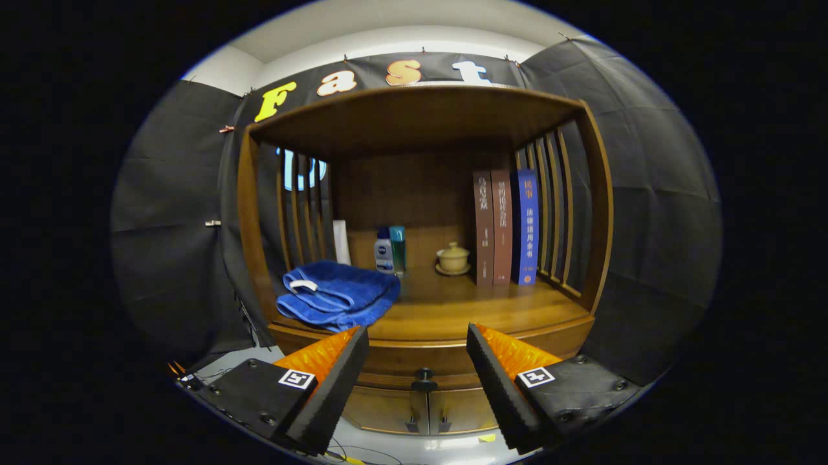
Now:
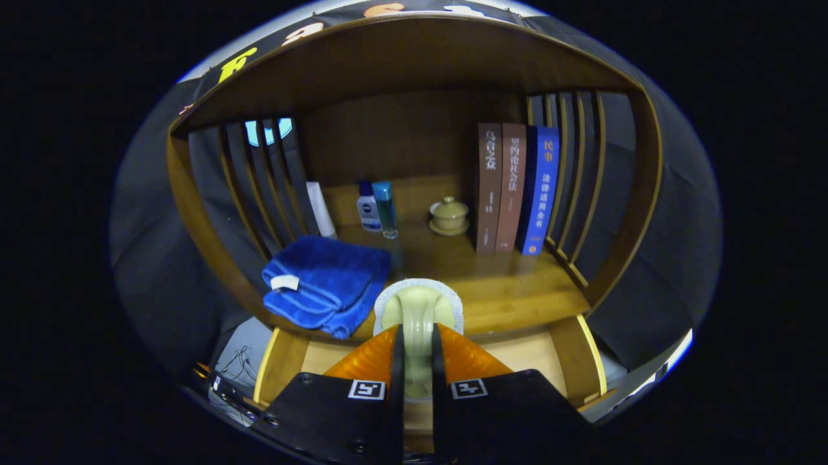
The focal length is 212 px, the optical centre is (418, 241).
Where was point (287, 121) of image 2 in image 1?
[325, 166]
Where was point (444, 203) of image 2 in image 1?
[449, 247]
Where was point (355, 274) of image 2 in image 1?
[369, 286]
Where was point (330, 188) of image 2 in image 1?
[351, 232]
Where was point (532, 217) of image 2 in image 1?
[523, 249]
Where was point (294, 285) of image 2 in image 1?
[312, 287]
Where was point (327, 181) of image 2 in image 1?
[351, 224]
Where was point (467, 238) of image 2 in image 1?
[468, 276]
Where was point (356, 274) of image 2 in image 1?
[370, 287]
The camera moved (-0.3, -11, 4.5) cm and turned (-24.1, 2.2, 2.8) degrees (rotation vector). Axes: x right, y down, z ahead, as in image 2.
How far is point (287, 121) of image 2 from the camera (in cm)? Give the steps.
Same point in image 1: (325, 166)
Lens distortion: too large to triangulate
Depth: about 32.9 cm
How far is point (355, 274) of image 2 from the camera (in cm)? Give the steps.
Same point in image 1: (369, 286)
Lens distortion: too large to triangulate
Depth: about 29.7 cm
